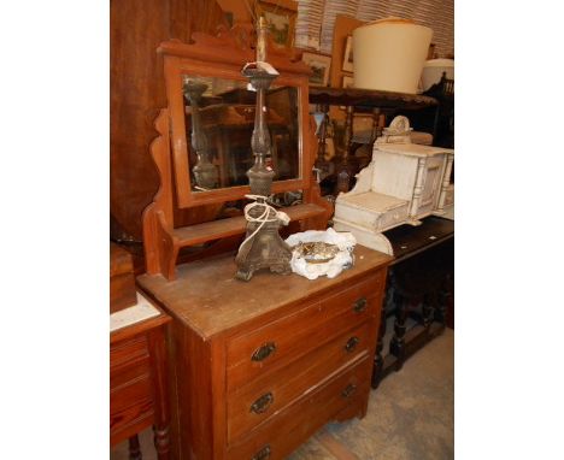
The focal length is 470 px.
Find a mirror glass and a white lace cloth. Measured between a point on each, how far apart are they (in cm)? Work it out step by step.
Mirror glass: at (235, 130), depth ≈ 162.5 cm
White lace cloth: at (332, 264), depth ≈ 164.7 cm
Gap in the image plane ≈ 57.0 cm
Depth gap = 164.7 − 162.5 = 2.2 cm
Straight-line distance = √(gap in the image plane² + depth gap²) = √(57.0² + 2.2²) = 57.0 cm
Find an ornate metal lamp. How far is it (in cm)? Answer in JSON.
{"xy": [262, 183], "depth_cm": 150.7}
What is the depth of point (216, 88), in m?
1.537
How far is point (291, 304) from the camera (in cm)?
149.6
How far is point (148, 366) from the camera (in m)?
1.451
